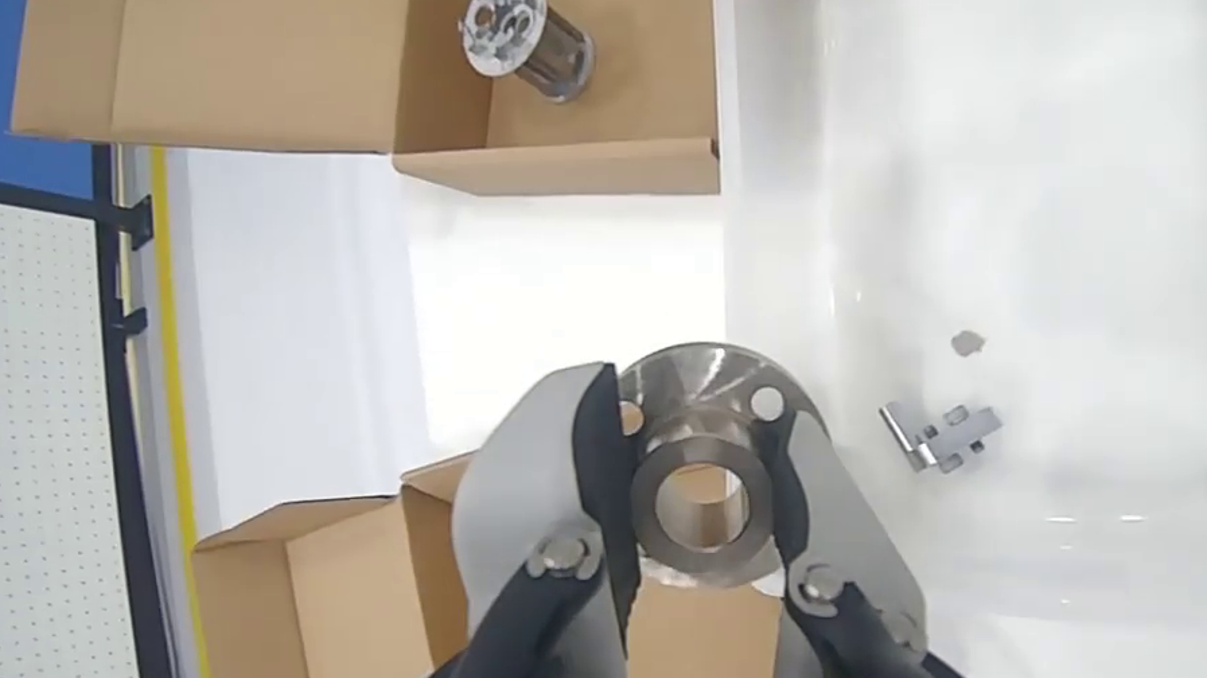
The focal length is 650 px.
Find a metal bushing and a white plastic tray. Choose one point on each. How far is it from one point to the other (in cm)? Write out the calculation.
Metal bushing: pixel (700, 401), depth ≈ 13.6 cm
White plastic tray: pixel (1046, 2), depth ≈ 26.0 cm
Difference across the image ≈ 23.2 cm
Depth difference = 26.0 - 13.6 = 12.4 cm
Distance = sqrt(difference across the image^2 + depth difference^2) = sqrt(23.2^2 + 12.4^2) = 26.3 cm
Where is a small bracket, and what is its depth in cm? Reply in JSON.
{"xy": [957, 436], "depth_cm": 28.0}
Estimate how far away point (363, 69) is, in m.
0.356
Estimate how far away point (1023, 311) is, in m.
0.272
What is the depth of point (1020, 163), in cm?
27.0
